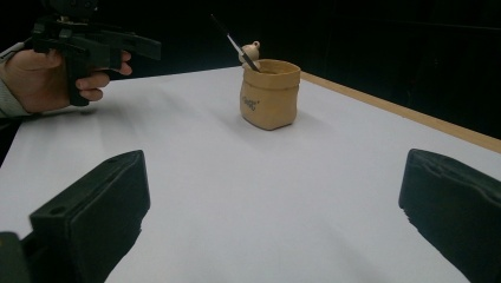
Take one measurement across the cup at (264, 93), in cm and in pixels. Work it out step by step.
Physical span ≈ 7.4 cm
Edges: (241, 91), (296, 97)
Span in the image = √((296 - 241)² + (97 - 91)²) = 55 px
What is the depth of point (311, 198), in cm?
23.1
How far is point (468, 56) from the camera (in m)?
1.218
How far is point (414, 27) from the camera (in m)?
1.064
